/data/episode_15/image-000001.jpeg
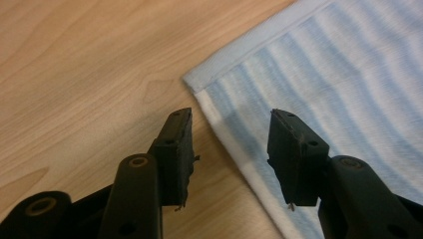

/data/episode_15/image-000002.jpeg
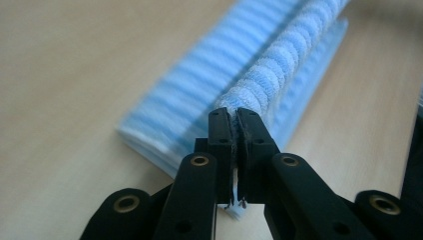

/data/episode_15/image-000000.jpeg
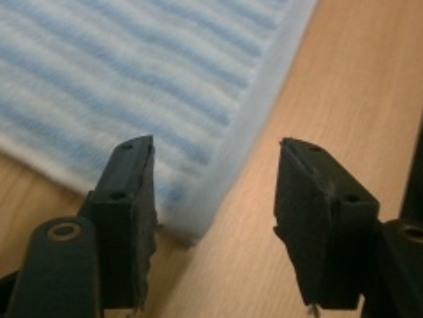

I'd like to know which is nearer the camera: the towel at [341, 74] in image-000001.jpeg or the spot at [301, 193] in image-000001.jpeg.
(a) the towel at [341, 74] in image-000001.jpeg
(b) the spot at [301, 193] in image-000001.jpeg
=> (b)
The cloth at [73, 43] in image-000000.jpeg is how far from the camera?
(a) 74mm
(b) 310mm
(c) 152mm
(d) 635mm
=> (c)
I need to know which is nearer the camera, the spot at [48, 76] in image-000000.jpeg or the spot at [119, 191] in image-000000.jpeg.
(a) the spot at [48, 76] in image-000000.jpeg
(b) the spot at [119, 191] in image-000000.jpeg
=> (b)
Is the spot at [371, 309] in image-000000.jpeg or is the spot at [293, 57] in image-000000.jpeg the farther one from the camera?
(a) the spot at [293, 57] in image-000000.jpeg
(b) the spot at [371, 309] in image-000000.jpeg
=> (a)
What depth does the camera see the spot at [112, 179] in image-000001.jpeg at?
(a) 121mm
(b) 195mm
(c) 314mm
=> (a)
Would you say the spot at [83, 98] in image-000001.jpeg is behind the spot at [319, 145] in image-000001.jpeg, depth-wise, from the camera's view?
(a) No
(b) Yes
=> (b)
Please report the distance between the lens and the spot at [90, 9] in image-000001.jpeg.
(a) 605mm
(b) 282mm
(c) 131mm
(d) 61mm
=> (c)
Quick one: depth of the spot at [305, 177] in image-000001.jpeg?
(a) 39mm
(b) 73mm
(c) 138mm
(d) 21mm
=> (b)
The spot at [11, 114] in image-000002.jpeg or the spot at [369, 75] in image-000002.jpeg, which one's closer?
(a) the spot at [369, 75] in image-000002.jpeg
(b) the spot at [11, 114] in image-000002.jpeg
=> (b)
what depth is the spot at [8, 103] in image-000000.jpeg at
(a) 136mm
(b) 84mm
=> (a)
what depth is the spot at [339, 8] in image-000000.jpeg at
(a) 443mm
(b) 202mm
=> (b)
